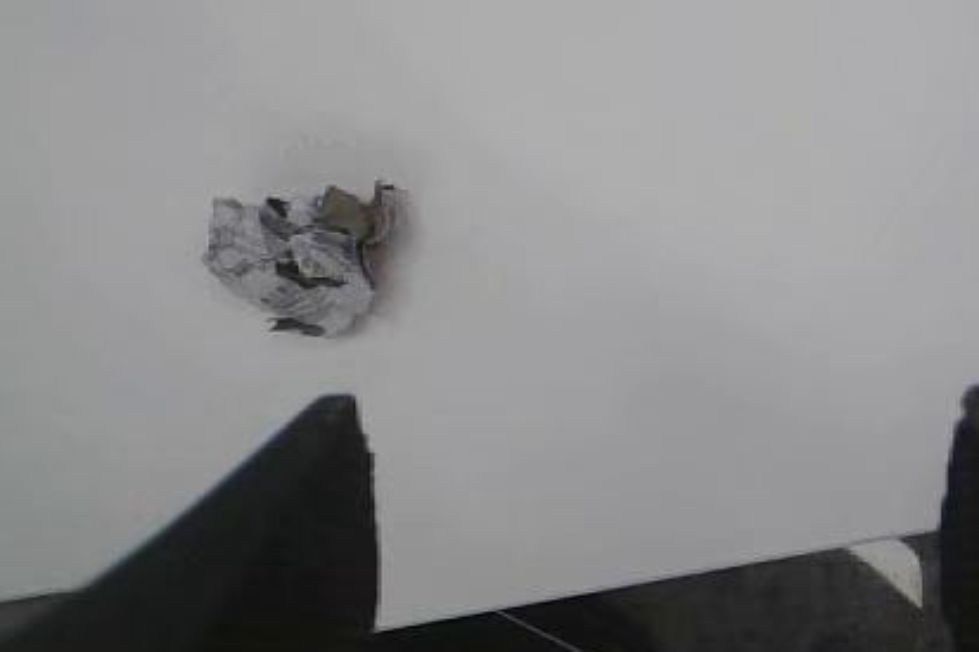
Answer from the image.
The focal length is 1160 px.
**Question:** left/right distance from the fingertips to the paper at pixel (292, 254)
A) 9.3 cm left
B) 9.3 cm right
**Answer:** A) 9.3 cm left

**Question:** What is the projected distance from the fingertips to the paper at pixel (292, 254) along the approach direction?
A) 17.8 cm
B) 35.6 cm
**Answer:** A) 17.8 cm

